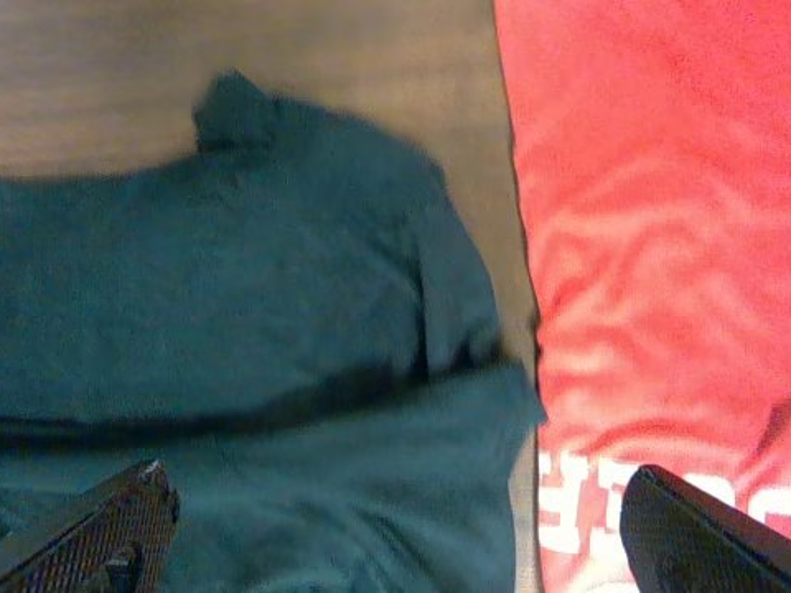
Along where the gripper points, the separation between its tips and the dark cloth at x=216, y=313 is 266 mm.
The lateral offset of the dark cloth at x=216, y=313 from the gripper fingertips is 130 mm to the left.
